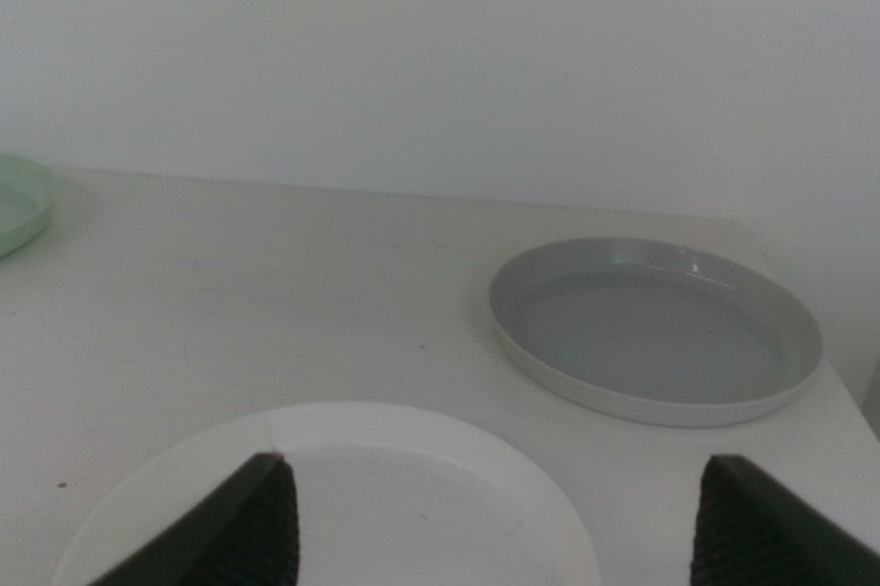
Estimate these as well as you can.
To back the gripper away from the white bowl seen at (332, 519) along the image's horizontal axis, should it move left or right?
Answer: right
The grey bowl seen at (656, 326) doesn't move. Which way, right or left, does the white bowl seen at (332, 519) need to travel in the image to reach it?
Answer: right
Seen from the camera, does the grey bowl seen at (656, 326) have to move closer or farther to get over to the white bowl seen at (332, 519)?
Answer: closer
